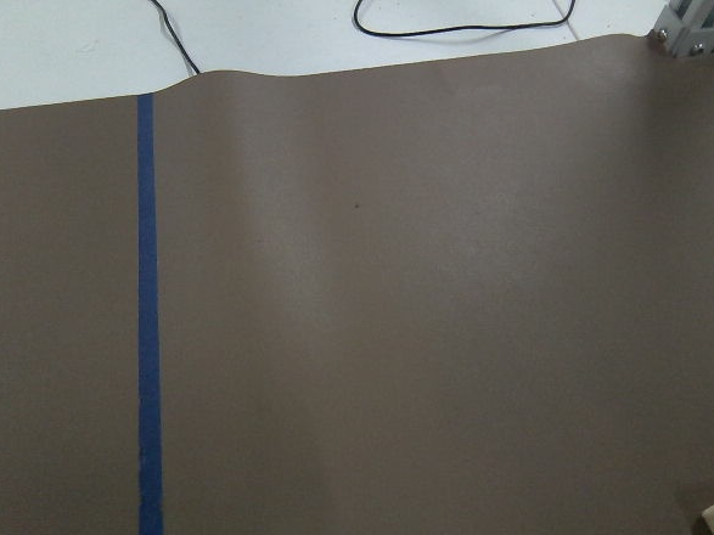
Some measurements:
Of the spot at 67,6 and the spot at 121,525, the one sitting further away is the spot at 67,6.
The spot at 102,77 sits 538 mm from the camera.
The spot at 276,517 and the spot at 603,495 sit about 146 mm from each other.
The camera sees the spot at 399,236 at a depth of 324 mm.
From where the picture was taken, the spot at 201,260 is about 312 mm away.
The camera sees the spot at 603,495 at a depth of 252 mm.
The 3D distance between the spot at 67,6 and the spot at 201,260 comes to 440 mm.
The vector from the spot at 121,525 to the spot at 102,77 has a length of 437 mm.
